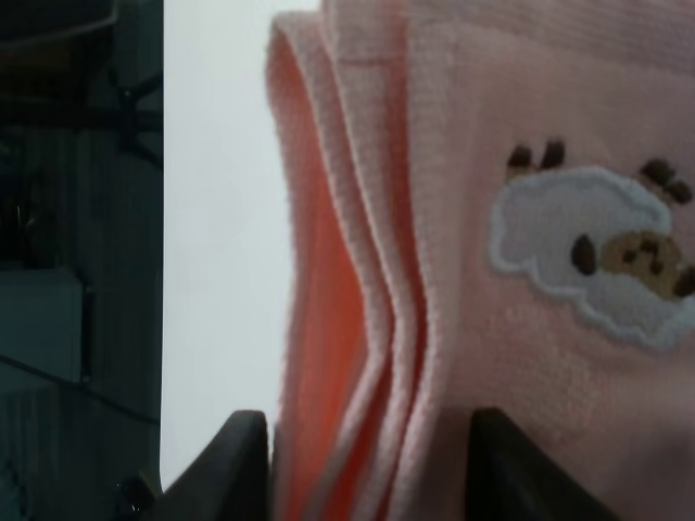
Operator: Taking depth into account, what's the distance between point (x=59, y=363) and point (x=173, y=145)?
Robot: ~205.8 cm
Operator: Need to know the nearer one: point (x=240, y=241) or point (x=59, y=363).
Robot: point (x=240, y=241)
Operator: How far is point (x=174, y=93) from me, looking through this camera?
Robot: ~33.3 cm
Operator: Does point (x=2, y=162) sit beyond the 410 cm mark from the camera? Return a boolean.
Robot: false
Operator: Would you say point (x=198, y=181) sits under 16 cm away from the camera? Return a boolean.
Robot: false
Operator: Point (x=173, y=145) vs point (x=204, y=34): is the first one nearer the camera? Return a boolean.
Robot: false
